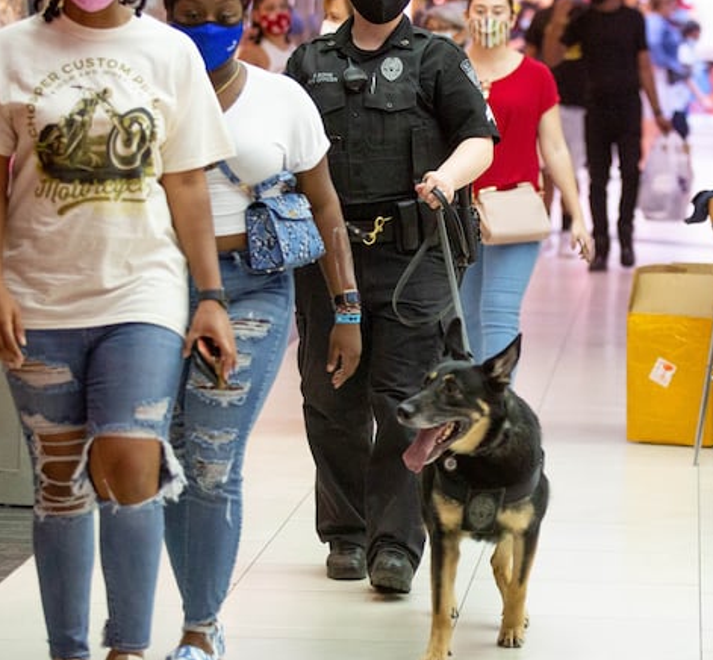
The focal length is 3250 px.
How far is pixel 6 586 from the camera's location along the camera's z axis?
8331 millimetres

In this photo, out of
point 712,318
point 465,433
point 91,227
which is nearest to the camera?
point 91,227

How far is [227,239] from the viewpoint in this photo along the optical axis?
263 inches

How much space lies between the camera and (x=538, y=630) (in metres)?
7.77

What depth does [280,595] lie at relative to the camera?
827 cm

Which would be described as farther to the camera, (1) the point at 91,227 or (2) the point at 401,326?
(2) the point at 401,326

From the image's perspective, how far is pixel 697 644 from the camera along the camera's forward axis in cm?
757

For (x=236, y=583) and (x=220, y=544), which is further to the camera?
(x=236, y=583)

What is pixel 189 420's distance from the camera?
6.71 m

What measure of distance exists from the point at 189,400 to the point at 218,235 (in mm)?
345

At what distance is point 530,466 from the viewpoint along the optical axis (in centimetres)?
717

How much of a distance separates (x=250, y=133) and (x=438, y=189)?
94 centimetres

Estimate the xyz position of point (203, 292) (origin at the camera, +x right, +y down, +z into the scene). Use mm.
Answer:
(-293, -71, 6211)

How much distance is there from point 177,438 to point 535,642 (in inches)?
45.7

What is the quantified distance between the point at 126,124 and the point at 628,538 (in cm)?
376

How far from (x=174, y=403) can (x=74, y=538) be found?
50cm

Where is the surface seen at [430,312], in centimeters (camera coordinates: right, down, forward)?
(18, -4, 809)

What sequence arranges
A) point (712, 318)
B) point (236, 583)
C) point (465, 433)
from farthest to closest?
point (712, 318), point (236, 583), point (465, 433)

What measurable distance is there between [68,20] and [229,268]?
0.84 metres

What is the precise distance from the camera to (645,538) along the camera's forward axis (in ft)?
30.7

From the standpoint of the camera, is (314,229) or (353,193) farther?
(353,193)

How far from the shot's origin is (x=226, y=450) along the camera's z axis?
671cm

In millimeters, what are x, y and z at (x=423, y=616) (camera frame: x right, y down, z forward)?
(162, 698, 7911)
